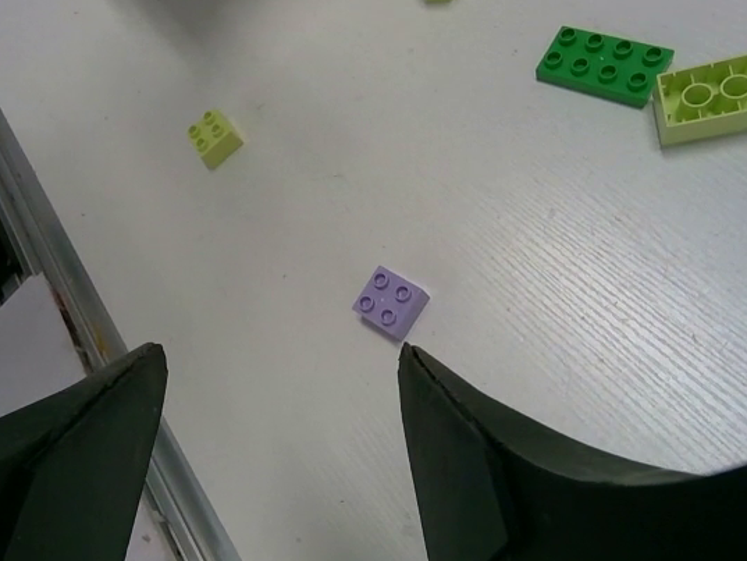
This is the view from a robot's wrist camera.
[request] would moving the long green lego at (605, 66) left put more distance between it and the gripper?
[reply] No.
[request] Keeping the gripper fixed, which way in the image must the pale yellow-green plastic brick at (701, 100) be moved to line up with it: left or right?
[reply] Left.
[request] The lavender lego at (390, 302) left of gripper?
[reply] No.
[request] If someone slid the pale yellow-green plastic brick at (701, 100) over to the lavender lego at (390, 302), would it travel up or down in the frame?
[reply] Down.
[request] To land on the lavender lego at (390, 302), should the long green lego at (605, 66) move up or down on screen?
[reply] Down.
